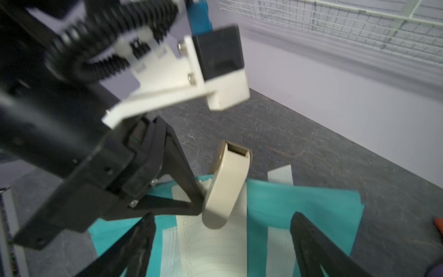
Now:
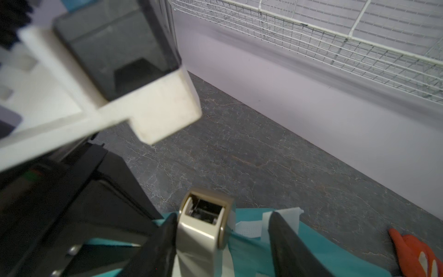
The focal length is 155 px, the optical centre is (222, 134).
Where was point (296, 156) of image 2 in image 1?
[329, 148]
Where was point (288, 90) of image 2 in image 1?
[322, 83]
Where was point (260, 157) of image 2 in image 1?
[293, 148]
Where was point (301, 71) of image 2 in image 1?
[338, 64]
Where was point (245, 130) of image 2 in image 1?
[276, 123]
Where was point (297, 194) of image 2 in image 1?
[334, 182]
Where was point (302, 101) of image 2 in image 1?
[337, 94]
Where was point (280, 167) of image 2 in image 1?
[314, 157]
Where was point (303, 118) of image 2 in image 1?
[337, 111]
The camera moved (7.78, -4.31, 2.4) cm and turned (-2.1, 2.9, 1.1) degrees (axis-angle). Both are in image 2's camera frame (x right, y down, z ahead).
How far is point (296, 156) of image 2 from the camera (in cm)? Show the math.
Match in image 1: (329, 148)
Lens distortion: small
With the camera's turn undone = (329, 148) rotated by (2.1, -2.9, -1.1) degrees = (318, 140)
Parallax in x = 318 − 296 = 22 px
Pixels from centre = 318 − 222 = 96 px
Depth = (focal length × move right − pixels from centre × move ahead) / parallax = (155 × 7.78 − 96 × 2.4) / 22 = (1205.9 − 230.4) / 22 = 975.5 / 22 = 44.3 cm
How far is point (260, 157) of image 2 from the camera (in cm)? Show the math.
Match in image 1: (293, 148)
Lens distortion: small
With the camera's turn undone = (293, 148) rotated by (2.1, -2.9, -1.1) degrees = (284, 141)
Parallax in x = 284 − 260 = 24 px
Pixels from centre = 284 − 222 = 62 px
Depth = (focal length × move right − pixels from centre × move ahead) / parallax = (155 × 7.78 − 62 × 2.4) / 24 = (1205.9 − 148.8) / 24 = 1057.1 / 24 = 44.0 cm
